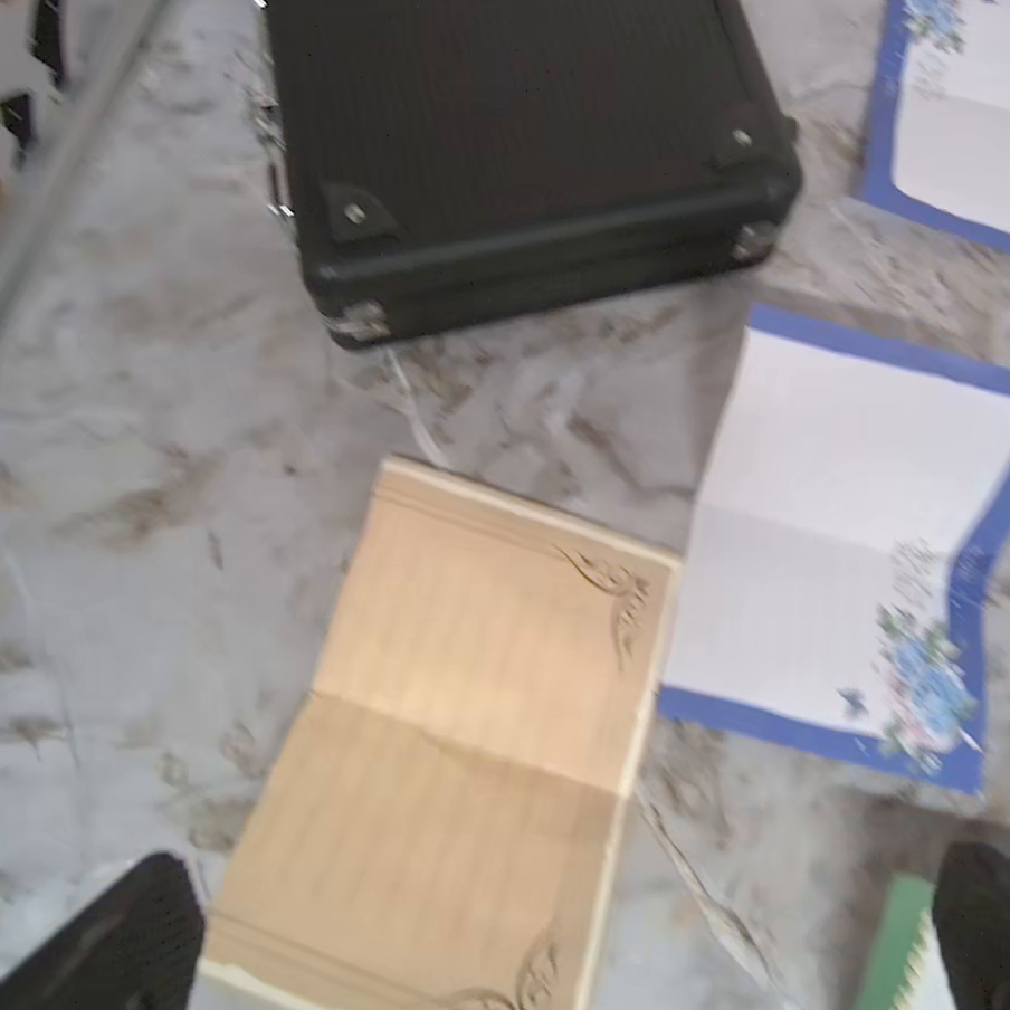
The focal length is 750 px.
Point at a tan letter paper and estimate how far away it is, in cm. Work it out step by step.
Location: (474, 773)
Edge pixels: (298, 715), (621, 837)
Apparent size = √((621 − 298)² + (837 − 715)²) = 345 px
Physical size ≈ 13.0 cm
Depth = focal length × physical size ÷ apparent size = 750 × 13.0 ÷ 345 = 28.3 cm
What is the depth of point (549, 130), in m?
0.297
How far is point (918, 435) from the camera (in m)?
0.279
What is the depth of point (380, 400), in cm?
32.7
